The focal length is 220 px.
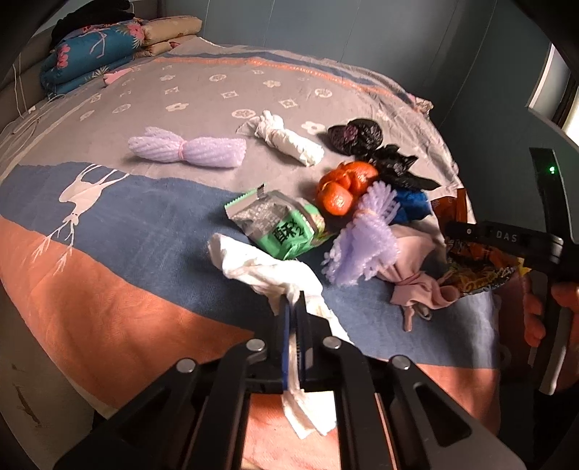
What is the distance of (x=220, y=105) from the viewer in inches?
14.61

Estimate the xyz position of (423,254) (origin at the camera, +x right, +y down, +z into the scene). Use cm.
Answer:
(12.3, 0.8, 18.0)

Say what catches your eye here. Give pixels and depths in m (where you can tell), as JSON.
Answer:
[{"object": "crumpled white tissue paper", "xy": [268, 269], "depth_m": 0.123}, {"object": "lilac foam fruit net", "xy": [362, 239]}]

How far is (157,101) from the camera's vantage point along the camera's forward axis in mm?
360

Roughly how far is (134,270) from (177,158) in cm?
15.3

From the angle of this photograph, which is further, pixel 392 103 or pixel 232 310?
pixel 392 103

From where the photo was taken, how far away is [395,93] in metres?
0.61

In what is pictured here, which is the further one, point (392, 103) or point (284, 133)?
point (392, 103)

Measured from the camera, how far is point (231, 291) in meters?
0.17

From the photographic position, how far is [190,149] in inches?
9.02

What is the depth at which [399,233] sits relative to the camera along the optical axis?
0.18 meters

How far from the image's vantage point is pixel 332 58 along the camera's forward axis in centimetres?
116.9

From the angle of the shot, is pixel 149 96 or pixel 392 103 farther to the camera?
pixel 392 103

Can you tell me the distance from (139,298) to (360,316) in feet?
0.60

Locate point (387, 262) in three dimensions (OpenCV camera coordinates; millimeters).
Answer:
(69, 12, 148)

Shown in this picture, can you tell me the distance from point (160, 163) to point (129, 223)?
106 mm

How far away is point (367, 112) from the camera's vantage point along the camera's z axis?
0.45 metres

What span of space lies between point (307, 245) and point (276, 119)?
25.5 cm
